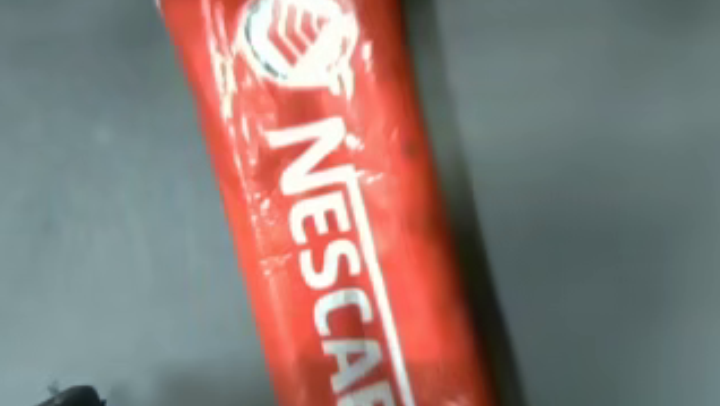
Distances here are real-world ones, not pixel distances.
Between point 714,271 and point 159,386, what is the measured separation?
81 mm

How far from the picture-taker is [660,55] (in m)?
0.097

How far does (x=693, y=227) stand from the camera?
0.099 meters

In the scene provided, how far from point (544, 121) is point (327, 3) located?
3.4 centimetres

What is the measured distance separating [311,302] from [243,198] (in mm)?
16

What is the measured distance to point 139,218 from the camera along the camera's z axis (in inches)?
4.40

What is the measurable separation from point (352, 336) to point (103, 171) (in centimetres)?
4.4

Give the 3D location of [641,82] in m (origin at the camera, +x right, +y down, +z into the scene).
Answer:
(0.040, -0.017, 0.098)

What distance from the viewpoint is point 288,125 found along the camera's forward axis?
0.099m

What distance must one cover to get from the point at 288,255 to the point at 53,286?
38mm

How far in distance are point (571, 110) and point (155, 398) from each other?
0.238ft

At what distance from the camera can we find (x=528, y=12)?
9.9cm

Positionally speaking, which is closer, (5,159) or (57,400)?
(57,400)

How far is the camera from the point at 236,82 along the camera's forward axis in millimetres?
101

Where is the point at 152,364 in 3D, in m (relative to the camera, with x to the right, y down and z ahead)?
(-0.029, 0.023, 0.113)

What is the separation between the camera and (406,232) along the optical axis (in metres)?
0.097

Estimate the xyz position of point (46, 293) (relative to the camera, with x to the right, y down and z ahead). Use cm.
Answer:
(-4.5, 1.3, 11.5)

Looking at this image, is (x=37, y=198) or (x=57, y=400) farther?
(x=37, y=198)

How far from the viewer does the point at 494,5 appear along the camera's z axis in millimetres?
100

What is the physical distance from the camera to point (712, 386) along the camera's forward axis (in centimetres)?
10.0

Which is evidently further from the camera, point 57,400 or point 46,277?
point 46,277
